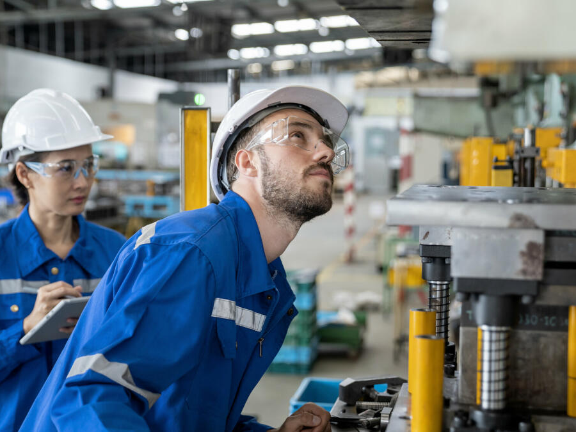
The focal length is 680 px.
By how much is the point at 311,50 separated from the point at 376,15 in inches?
731

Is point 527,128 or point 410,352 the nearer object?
point 410,352

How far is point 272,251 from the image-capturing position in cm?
165

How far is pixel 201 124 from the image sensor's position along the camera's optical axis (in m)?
2.22

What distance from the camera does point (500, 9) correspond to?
0.83 meters

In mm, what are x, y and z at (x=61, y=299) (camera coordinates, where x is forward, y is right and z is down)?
(2040, -686, 254)

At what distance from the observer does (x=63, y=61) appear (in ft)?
53.2

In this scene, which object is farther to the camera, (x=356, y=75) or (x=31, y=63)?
(x=356, y=75)

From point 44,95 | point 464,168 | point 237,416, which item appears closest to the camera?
point 237,416

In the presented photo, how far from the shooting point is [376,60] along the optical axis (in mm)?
20138

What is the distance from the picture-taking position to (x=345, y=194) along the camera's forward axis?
10.3 m

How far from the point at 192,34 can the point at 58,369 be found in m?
7.78

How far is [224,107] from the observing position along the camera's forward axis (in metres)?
22.0

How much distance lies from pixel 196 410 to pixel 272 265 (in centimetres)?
44

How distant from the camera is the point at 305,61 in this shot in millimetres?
21007

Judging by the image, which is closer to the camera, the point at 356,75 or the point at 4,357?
the point at 4,357

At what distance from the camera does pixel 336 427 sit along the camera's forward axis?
5.73 ft

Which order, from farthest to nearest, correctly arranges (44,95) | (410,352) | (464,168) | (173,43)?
1. (173,43)
2. (464,168)
3. (44,95)
4. (410,352)

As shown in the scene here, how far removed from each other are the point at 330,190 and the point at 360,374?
3.96 meters

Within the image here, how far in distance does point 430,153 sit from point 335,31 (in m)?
6.97

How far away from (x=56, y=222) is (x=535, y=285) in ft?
5.66

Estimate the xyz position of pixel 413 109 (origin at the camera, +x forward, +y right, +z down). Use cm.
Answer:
(537, 100, -84)

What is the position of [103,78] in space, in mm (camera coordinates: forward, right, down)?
(18199, -4990, -3717)
